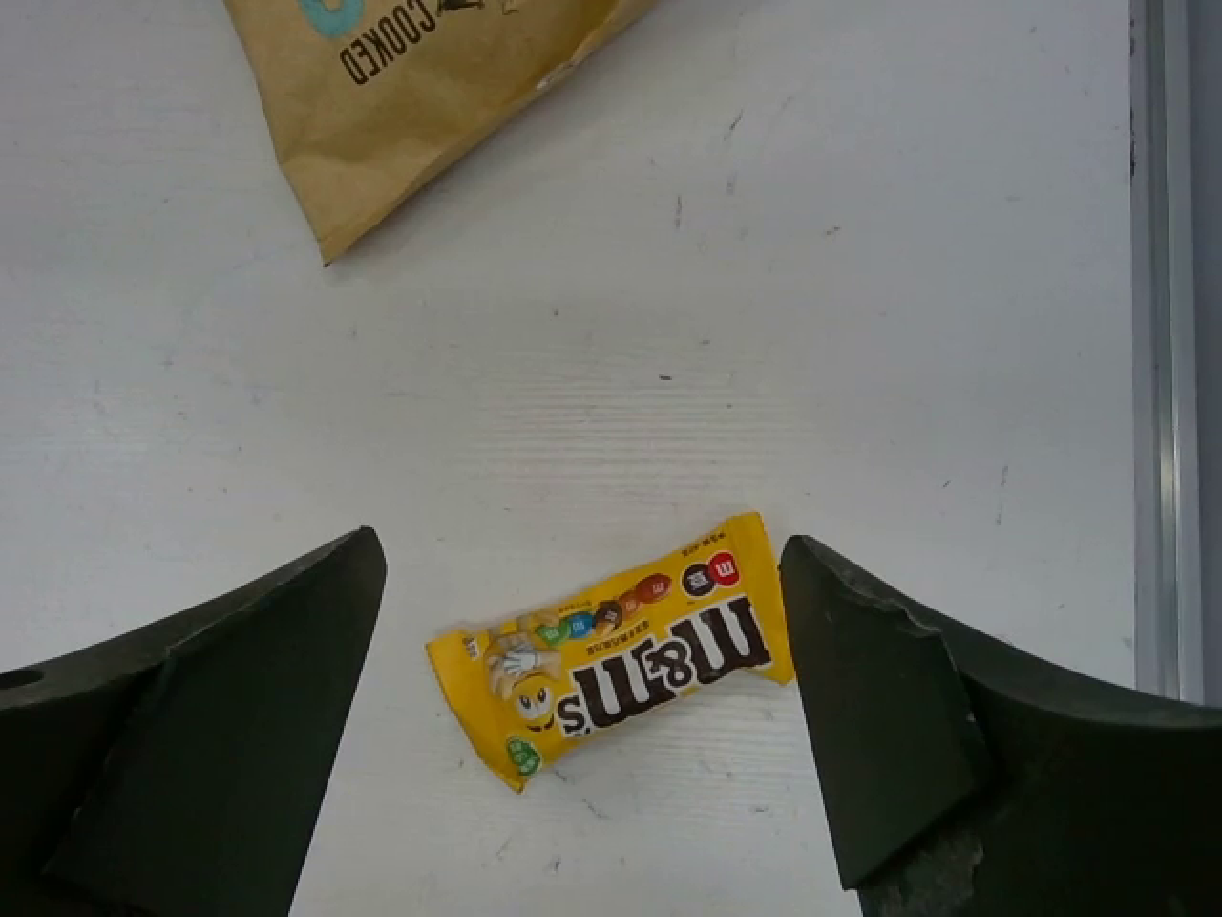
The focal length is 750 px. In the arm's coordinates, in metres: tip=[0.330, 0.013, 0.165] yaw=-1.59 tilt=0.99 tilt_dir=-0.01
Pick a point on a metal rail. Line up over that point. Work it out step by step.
Metal rail: at (1169, 344)
Where the gripper would land: (600, 551)
Gap right in the picture: about 0.236 m
Gap up in the picture: about 0.087 m
Picture right, in the arm's axes = (cos(yaw), sin(yaw)) = (cos(-1.59), sin(-1.59)) = (-0.019, -1.000)
Picture up, in the arm's axes = (-sin(yaw), cos(yaw)) = (1.000, -0.019)
Move = gap right * picture right + gap up * picture up = 0.236 * (-0.019, -1.000) + 0.087 * (1.000, -0.019) = (0.083, -0.238) m
Target = tip + move = (0.330, 0.013) + (0.083, -0.238) = (0.413, -0.225) m
Length of the move = sqrt(0.083^2 + (-0.238)^2) = 0.252 m
Lined up before moving (within 0.02 m)? 0.252 >= 0.02, so no
